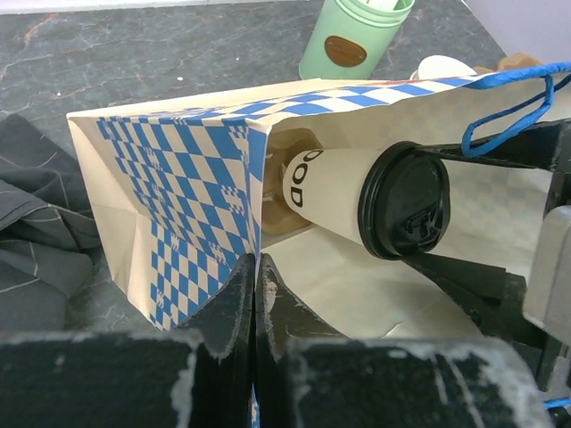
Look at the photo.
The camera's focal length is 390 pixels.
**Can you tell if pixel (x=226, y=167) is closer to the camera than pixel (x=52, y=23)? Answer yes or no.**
yes

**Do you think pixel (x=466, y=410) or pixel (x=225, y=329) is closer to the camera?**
pixel (x=466, y=410)

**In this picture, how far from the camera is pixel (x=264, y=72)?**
57.9 cm

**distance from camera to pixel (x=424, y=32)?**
73.6 cm

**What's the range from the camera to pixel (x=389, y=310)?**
27.5 cm

